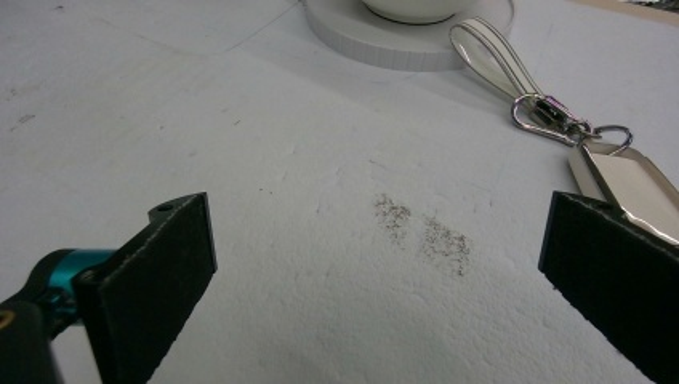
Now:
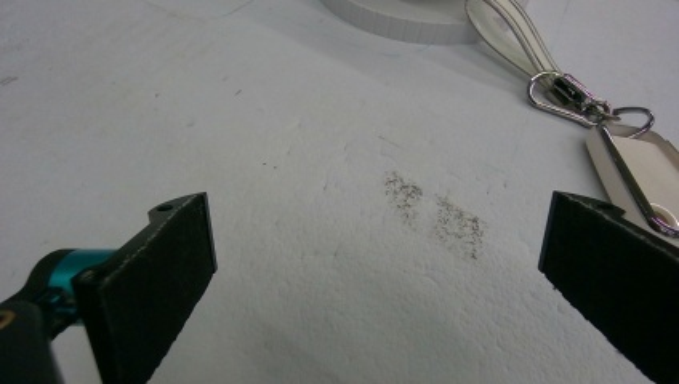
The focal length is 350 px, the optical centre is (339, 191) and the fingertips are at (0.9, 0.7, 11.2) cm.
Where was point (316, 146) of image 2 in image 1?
[309, 171]
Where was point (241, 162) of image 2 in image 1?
[239, 188]
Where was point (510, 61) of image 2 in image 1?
[495, 85]
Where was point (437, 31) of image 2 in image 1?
[425, 59]
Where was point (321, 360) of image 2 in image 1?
[312, 377]
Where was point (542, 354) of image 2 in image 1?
[527, 368]
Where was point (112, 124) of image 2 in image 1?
[120, 155]
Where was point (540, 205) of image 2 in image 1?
[525, 222]
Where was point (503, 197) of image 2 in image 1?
[489, 215]
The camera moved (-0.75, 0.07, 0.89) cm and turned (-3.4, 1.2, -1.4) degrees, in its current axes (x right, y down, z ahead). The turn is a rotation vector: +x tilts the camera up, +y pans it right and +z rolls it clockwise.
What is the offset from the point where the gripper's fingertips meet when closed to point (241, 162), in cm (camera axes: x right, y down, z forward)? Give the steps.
In image 1: (239, 188)
Lens distortion: small, but the parallax is too slight for a reliable depth
Depth by eye: about 16.8 cm
Right of the camera = (x - centre x) * depth / focal length = (241 - 339) * 16.8 / 350 = -4.7 cm
Down from the camera = (y - centre y) * depth / focal length = (162 - 191) * 16.8 / 350 = -1.4 cm
From the fingertips = (right, down, depth) - fingertips = (-4.7, -1.4, 16.8) - (0.9, 0.7, 11.2) = (-5.6, -2.1, 5.6) cm
Would the fingertips close on that exact spot? no
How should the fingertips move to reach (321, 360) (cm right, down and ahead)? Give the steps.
In image 1: (312, 377)
Lens distortion: small
Corrected for the turn = (312, 377) rotated by (3.4, -1.2, 1.4) degrees = (301, 351)
Shift in x = 301 - 321 = -20 px
Pixels from centre = 301 - 339 = -38 px
Depth = (focal length * move right - pixels from centre * move ahead) / shift = (350 * (-0.75) - (-38) * 0.89) / (-20) = (-262.5 - (-33.82)) / (-20) = -228.68 / (-20) = 11.4 cm
Right of the camera = (x - centre x) * depth / focal length = (321 - 339) * 11.4 / 350 = -0.6 cm
Down from the camera = (y - centre y) * depth / focal length = (360 - 191) * 11.4 / 350 = 5.5 cm
From the fingertips = (right, down, depth) - fingertips = (-0.6, 5.5, 11.4) - (0.9, 0.7, 11.2) = (-1.5, 4.8, 0.2) cm
Would the fingertips close on that exact spot? no
